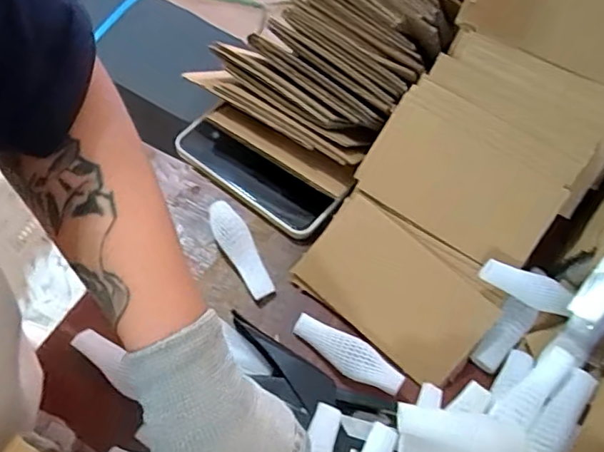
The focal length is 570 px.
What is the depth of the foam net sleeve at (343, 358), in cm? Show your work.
Edge pixels: (296, 321), (399, 389)
Physical span ≈ 9.0 cm
Span in the image = √((399 − 296)² + (389 − 321)²) = 123 px
Distance = focal length × physical span / span in the image = 570 × 9.0 / 123 = 41.7 cm
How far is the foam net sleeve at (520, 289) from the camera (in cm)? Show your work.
Edge pixels: (479, 269), (569, 314)
Physical span ≈ 7.3 cm
Span in the image = √((569 − 479)² + (314 − 269)²) = 101 px
Distance = focal length × physical span / span in the image = 570 × 7.3 / 101 = 41.2 cm
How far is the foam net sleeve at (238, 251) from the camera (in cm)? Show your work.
Edge pixels: (214, 202), (266, 297)
Physical span ≈ 8.7 cm
Span in the image = √((266 − 214)² + (297 − 202)²) = 108 px
Distance = focal length × physical span / span in the image = 570 × 8.7 / 108 = 45.9 cm
